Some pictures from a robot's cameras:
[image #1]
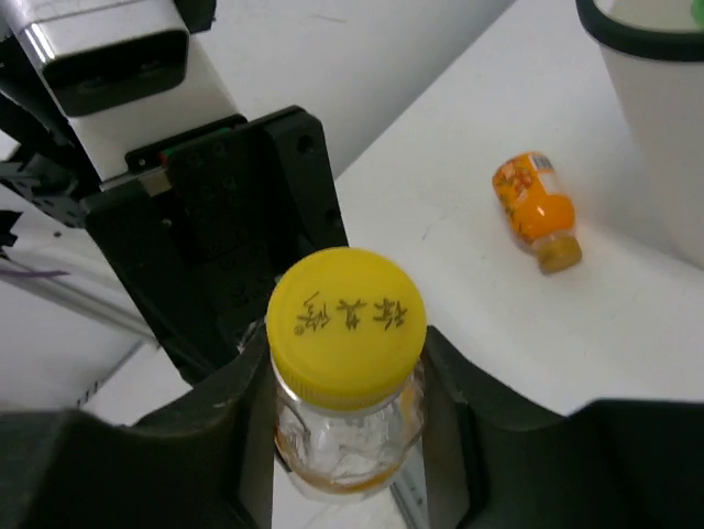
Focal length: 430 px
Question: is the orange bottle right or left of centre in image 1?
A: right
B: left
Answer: A

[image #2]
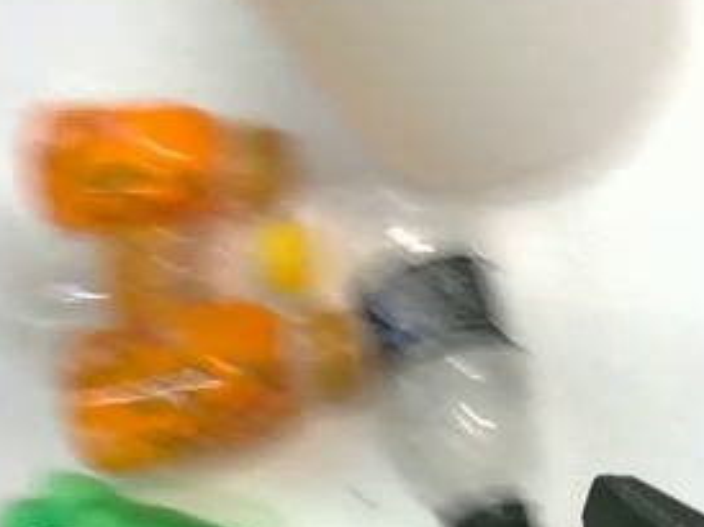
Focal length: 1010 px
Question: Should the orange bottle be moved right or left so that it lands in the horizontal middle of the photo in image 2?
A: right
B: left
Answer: A

